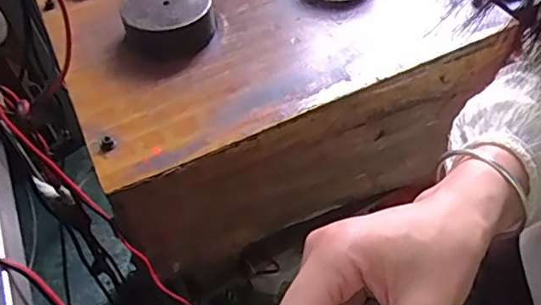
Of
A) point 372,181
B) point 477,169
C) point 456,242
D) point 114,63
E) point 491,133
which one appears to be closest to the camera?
point 456,242

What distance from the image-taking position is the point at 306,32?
1.825 feet

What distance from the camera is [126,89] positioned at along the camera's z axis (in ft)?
1.688

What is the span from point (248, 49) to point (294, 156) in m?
0.123

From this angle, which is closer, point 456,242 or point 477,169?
point 456,242

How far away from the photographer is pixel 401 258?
0.793 ft

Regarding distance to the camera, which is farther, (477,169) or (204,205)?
(204,205)

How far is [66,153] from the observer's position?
49.07 inches

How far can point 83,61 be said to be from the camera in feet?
1.750

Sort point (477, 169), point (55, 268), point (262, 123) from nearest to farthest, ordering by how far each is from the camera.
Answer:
point (477, 169) < point (262, 123) < point (55, 268)

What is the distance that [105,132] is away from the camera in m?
0.478

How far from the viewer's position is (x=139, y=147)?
46.6cm

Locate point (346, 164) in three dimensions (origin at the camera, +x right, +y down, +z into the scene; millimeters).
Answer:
(82, 13, 572)

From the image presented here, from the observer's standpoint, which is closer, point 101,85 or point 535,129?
point 535,129

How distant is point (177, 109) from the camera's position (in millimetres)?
497

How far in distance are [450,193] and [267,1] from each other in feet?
1.266

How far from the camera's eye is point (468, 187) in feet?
0.933

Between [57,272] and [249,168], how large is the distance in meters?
0.788

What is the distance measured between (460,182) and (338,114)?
0.749 ft

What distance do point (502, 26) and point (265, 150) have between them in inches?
10.91

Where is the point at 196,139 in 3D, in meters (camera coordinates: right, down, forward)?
(-0.065, -0.012, 0.470)

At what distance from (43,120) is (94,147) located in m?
0.782

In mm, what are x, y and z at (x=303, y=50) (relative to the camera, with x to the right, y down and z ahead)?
(34, -104, 533)
